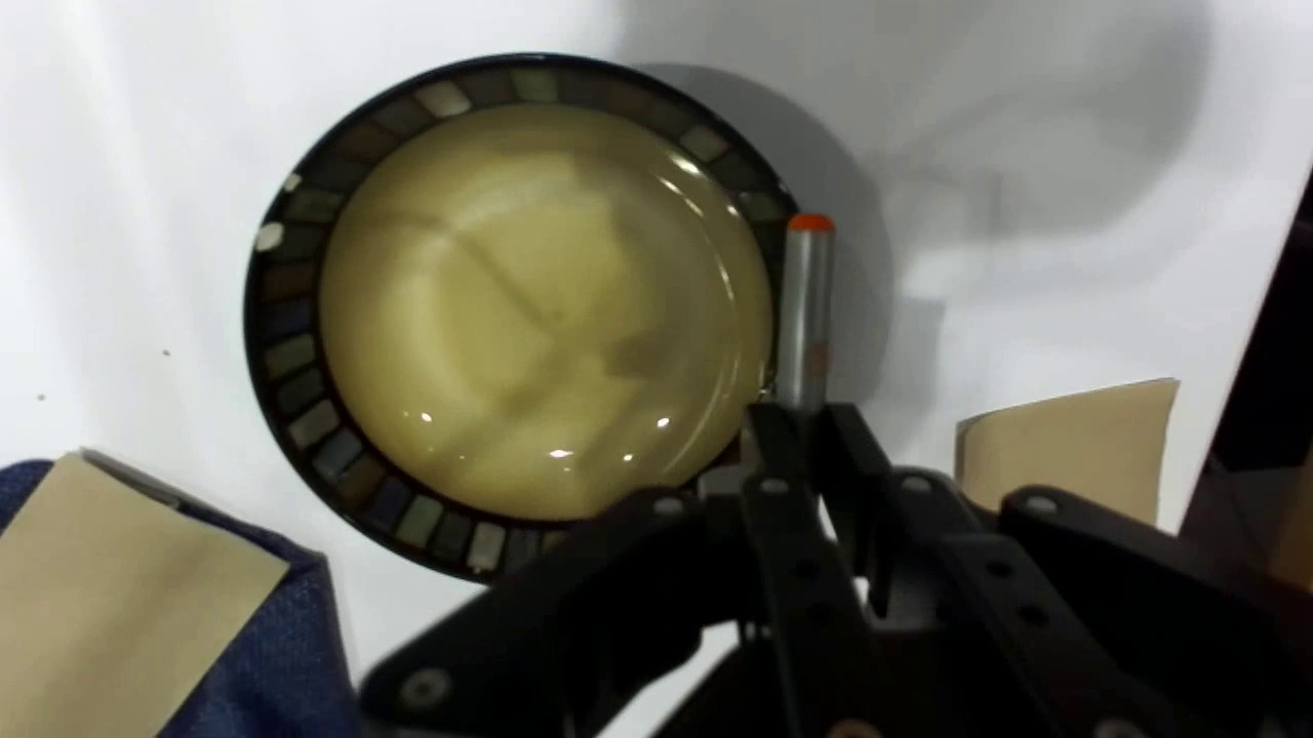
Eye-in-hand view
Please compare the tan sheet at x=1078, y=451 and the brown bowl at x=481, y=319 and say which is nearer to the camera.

the brown bowl

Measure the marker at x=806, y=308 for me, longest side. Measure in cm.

4.2 centimetres

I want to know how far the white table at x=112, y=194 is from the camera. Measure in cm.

27.9 centimetres

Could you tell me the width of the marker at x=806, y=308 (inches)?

0.4 inches

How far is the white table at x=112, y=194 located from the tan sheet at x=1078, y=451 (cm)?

42.7 centimetres

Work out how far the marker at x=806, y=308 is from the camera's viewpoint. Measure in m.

0.159 metres

